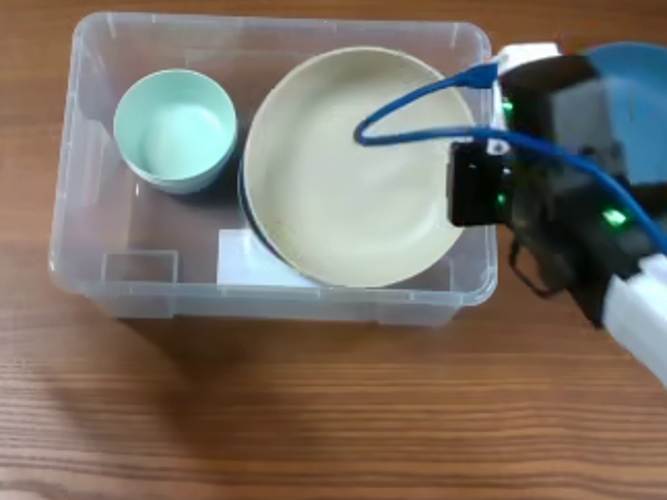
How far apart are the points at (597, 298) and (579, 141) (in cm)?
9.8
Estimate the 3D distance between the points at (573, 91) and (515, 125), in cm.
4.7
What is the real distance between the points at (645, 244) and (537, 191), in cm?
10.7
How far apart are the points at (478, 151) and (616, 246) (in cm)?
18.9
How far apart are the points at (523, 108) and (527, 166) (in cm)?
3.9
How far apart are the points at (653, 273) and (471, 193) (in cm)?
21.2
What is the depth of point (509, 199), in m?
0.658
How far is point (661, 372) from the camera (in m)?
0.525
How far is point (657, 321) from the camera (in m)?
0.507
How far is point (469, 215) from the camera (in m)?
0.715
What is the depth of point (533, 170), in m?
0.603
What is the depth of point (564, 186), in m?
0.582
